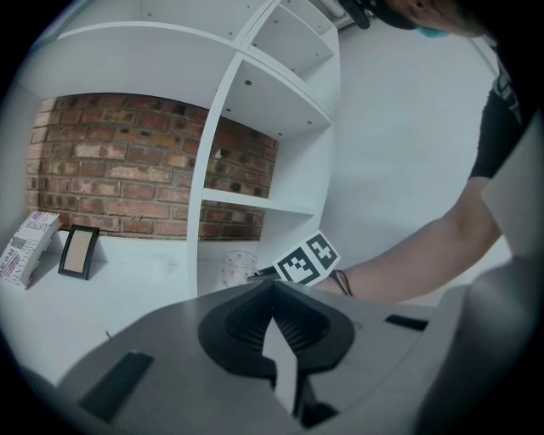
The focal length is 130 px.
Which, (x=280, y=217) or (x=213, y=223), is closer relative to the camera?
(x=280, y=217)

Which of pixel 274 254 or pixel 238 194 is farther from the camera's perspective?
pixel 274 254

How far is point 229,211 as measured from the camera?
0.508 meters

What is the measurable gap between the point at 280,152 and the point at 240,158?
6.39 inches

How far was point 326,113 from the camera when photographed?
260 mm

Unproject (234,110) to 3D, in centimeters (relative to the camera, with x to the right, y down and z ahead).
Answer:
(-10.6, -30.1, 28.9)

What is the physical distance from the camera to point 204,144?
145 millimetres

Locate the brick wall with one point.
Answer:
[111, 171]

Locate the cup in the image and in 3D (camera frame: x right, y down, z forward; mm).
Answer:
(239, 269), at (-76, 122, 280)

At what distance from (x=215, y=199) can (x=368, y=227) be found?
0.515 meters

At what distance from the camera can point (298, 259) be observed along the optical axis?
18.3 centimetres

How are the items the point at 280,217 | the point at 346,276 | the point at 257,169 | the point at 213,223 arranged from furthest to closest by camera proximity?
the point at 257,169 → the point at 213,223 → the point at 280,217 → the point at 346,276

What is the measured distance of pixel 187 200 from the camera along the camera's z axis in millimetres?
406

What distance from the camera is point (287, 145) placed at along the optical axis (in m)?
0.417

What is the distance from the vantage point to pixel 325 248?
198 millimetres

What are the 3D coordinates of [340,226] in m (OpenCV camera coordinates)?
(0.297, 0.039, 0.520)

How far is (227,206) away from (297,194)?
11.26 inches

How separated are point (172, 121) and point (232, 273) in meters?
0.510

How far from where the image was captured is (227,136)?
422 millimetres
